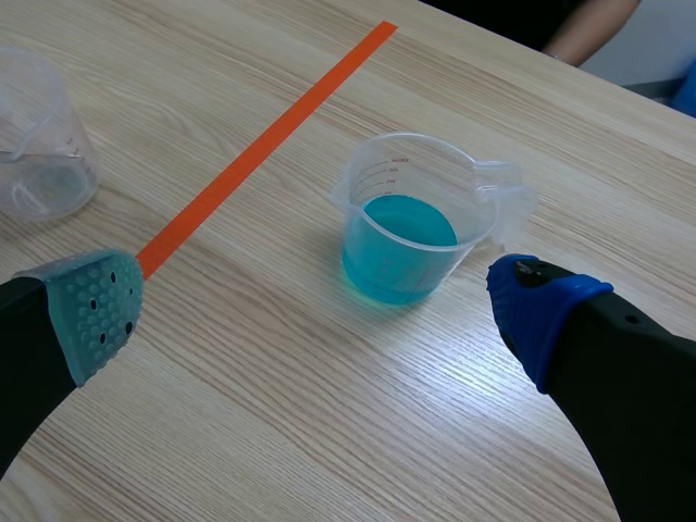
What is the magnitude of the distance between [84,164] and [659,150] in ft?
1.700

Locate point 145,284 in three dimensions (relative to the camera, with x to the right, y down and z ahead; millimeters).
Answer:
(-148, 18, 299)

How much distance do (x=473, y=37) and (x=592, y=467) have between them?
442 millimetres

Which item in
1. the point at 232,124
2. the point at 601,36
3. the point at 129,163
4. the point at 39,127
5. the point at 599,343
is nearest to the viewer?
the point at 599,343

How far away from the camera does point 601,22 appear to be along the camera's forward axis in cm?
62.0

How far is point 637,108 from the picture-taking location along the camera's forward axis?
45.2cm

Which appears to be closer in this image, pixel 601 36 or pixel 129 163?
pixel 129 163

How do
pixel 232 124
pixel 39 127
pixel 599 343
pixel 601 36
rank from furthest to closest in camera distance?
pixel 601 36 → pixel 232 124 → pixel 39 127 → pixel 599 343

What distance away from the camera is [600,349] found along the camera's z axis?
77 mm

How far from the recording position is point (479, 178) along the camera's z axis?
0.910 feet

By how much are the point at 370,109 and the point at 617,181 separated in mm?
244

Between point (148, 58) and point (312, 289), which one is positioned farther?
point (148, 58)

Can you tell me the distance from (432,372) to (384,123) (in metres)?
0.235

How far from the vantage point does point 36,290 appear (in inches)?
3.07

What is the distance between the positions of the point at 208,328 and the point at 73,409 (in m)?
0.090

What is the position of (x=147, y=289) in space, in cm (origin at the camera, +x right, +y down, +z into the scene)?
(-14.6, 2.2, 29.7)

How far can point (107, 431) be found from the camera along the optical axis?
252 mm

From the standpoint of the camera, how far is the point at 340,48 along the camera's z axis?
44.9 centimetres

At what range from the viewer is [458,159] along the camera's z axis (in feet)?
0.906

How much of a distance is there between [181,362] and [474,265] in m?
0.225

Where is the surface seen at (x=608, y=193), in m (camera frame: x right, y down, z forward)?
(0.235, -0.061, 0.390)

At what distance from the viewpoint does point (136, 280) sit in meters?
0.107

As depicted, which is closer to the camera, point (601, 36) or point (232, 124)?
point (232, 124)
